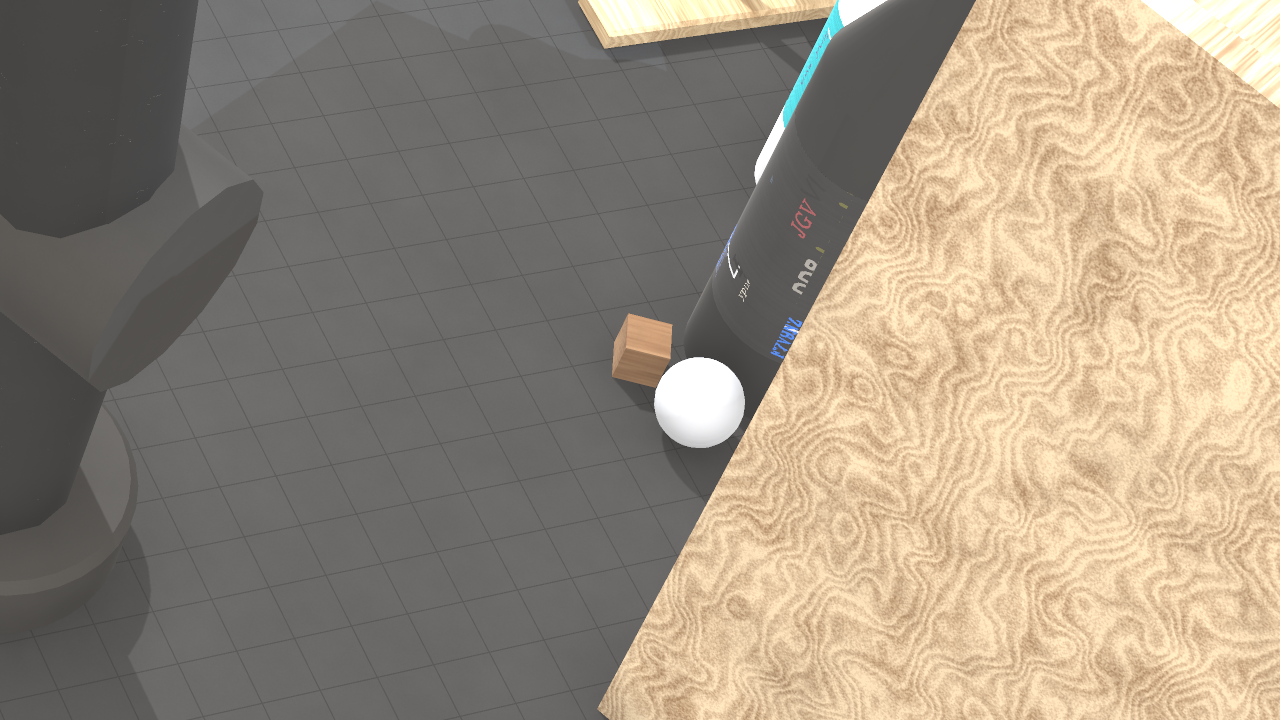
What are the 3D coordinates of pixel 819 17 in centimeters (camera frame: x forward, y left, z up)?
(218.8, -8.7, 16.6)

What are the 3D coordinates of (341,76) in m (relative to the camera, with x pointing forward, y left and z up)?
(2.064, 0.137, 0.130)

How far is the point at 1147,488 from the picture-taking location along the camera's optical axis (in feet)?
5.344

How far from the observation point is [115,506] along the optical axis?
182.0cm

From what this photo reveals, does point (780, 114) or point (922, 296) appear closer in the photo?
point (922, 296)

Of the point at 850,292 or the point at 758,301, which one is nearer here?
the point at 850,292

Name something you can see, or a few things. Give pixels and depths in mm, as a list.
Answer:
- ball (699,402): 1958 mm

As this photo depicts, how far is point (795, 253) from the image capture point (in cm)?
193.5

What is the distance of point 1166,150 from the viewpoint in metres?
1.546

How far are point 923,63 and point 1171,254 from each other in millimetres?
312

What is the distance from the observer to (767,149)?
2.095 metres

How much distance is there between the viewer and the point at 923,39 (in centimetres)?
185.7

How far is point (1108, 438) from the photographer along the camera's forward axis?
5.342ft

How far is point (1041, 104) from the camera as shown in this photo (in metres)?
1.570

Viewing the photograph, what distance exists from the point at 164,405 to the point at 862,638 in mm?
336

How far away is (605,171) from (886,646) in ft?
1.305

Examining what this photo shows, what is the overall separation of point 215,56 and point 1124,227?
602 mm

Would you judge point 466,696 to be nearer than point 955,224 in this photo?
No
